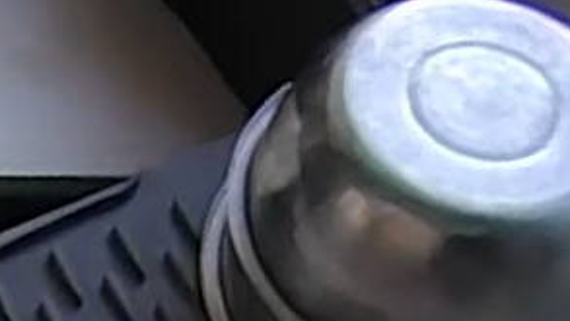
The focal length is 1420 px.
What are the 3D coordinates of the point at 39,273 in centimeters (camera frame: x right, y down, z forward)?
(-12.9, 5.9, 74.2)

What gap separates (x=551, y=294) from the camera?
627 millimetres

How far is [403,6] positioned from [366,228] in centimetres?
10.7

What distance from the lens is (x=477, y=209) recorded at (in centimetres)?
60.8

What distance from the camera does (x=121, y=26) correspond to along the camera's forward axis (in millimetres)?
1078

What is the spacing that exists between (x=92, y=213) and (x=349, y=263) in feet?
0.542

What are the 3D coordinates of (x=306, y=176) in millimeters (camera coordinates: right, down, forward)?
(10, 7, 681)

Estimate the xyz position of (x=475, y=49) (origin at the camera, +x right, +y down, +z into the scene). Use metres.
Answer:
(0.088, -0.051, 0.659)

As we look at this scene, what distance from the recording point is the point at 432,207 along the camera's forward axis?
61.3 centimetres

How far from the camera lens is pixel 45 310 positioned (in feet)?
2.369

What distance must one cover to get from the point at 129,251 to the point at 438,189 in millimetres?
201

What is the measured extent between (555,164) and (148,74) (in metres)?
0.473

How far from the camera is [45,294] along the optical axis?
729mm

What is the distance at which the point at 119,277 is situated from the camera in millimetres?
734

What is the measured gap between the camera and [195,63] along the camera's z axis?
1.102m

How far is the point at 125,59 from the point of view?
3.419 ft
